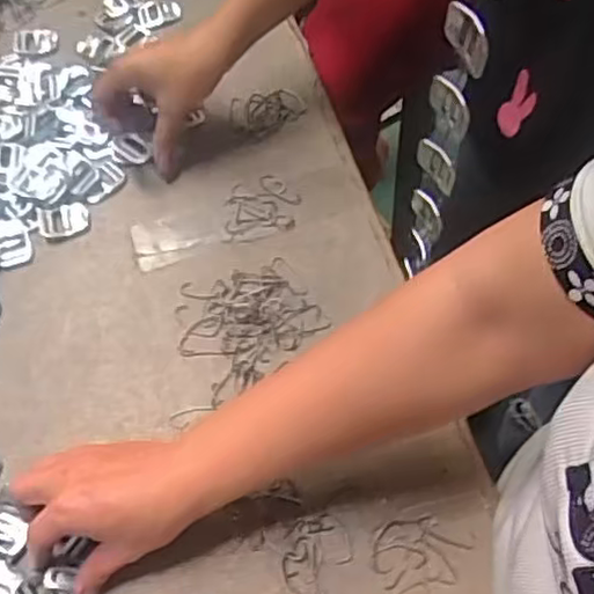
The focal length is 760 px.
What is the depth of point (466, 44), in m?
0.400
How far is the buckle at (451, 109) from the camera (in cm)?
45.1
